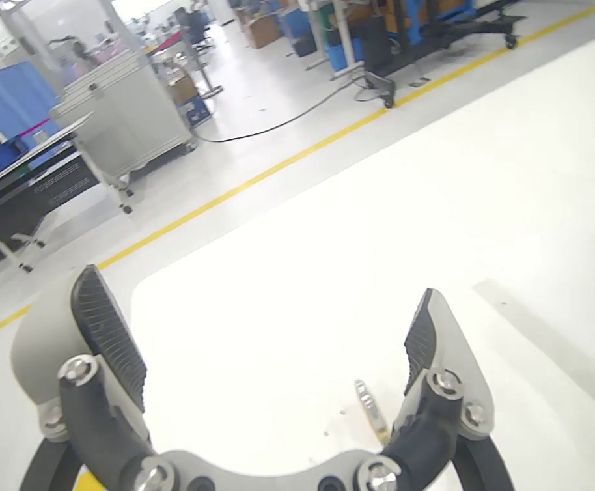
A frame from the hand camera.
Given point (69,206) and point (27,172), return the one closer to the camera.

Point (27,172)

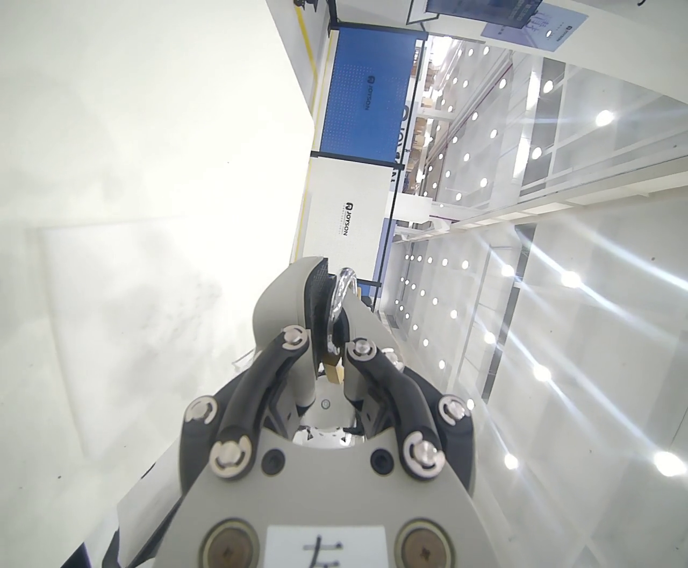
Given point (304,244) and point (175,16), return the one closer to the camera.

Point (175,16)

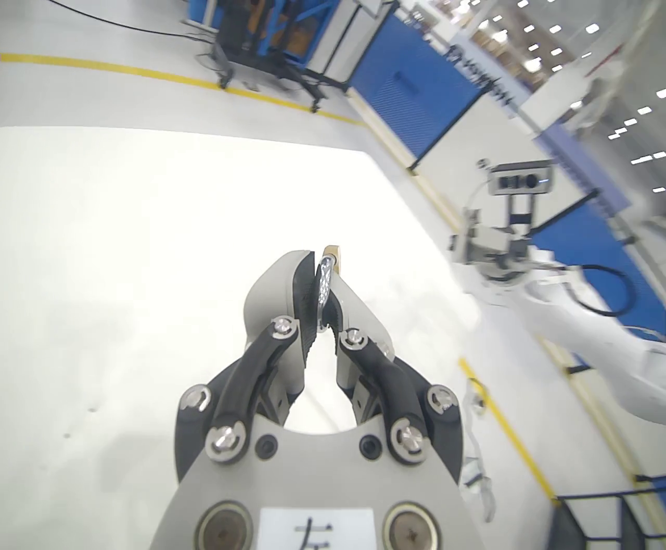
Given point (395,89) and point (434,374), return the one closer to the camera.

Point (434,374)

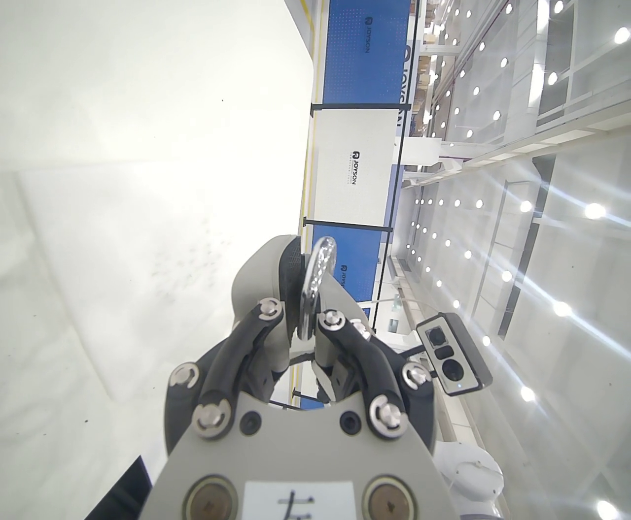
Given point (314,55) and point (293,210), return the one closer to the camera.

Point (293,210)

